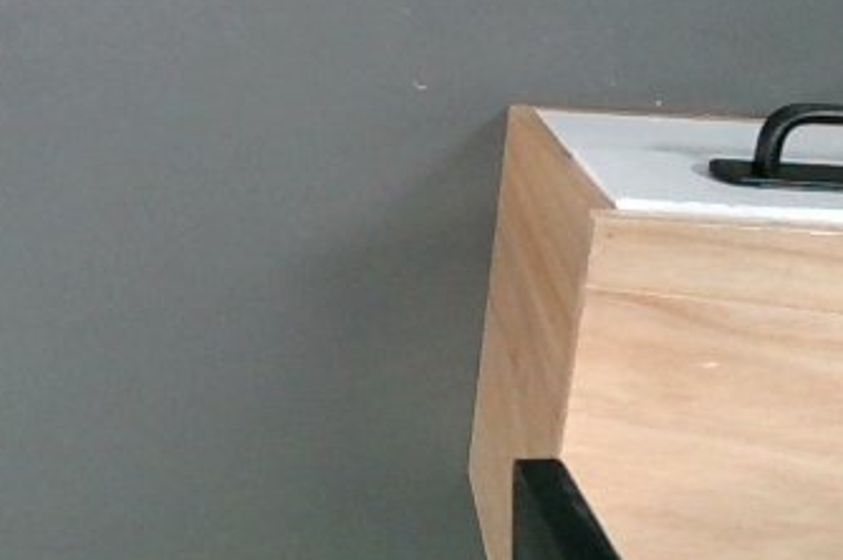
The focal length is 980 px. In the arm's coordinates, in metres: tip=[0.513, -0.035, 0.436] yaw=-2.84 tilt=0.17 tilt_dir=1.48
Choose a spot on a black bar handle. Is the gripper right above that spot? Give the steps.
Black bar handle: pixel (786, 119)
Going straight down, the gripper lands at: (322, 84)
Gap right in the picture ≈ 0.209 m
Gap up in the picture ≈ 0.009 m (measured parallel to the ground, though from here the point appears below the landing spot)
Picture right, in the arm's axes = (cos(yaw), sin(yaw)) = (cos(-2.84), sin(-2.84)) = (-0.955, -0.297)
Picture up, in the arm's axes = (-sin(yaw), cos(yaw)) = (0.297, -0.955)
Move = gap right · picture right + gap up · picture up = 0.209 · (-0.955, -0.297) + 0.009 · (0.297, -0.955) = (-0.197, -0.071) m
Target = tip + move = (0.513, -0.035) + (-0.197, -0.071) = (0.316, -0.106) m
Length of the move = √((-0.197)² + (-0.071)²) = 0.209 m
Lined up (within 0.02 m)? 0.209 ≥ 0.02, so no
